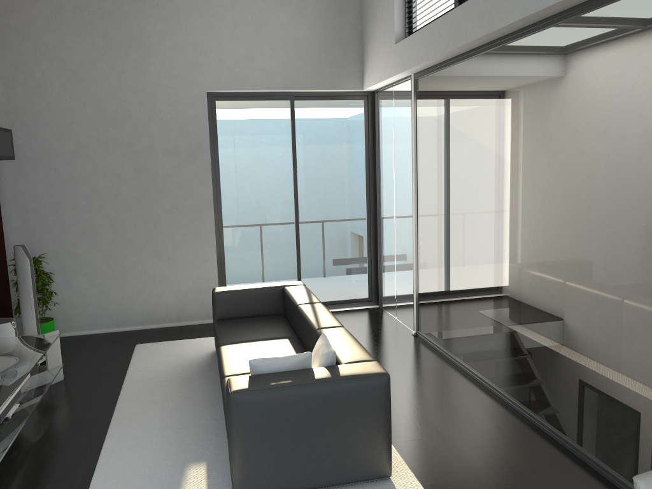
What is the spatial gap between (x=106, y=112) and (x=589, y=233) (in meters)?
5.10

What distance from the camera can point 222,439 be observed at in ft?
12.6

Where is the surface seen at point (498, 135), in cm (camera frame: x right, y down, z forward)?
(127, -81, 417)

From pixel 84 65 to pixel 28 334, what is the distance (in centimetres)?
288

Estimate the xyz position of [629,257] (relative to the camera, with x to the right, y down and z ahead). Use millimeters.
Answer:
(1596, 69, 2971)

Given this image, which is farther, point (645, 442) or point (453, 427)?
point (453, 427)

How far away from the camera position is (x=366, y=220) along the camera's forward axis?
23.5 feet

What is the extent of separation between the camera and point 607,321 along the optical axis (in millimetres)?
3163

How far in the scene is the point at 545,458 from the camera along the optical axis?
349 cm

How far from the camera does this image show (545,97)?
11.7 ft

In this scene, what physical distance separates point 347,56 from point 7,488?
17.8 feet

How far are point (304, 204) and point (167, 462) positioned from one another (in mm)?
3948

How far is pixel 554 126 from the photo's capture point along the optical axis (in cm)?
351

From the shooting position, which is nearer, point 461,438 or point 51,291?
point 461,438

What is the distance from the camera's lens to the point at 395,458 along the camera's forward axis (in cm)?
354

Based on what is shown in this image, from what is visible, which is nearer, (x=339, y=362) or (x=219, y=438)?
(x=339, y=362)

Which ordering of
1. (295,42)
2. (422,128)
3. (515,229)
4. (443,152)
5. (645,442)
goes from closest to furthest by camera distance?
(645,442)
(515,229)
(443,152)
(422,128)
(295,42)

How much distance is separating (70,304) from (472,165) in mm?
4653

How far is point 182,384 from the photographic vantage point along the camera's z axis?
485cm

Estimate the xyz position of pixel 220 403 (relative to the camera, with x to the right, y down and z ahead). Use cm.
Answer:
(-83, 125, 442)

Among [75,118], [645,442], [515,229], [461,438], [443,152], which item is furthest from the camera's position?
[75,118]

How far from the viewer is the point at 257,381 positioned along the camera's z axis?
10.3ft

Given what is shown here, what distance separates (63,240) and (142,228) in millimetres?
850
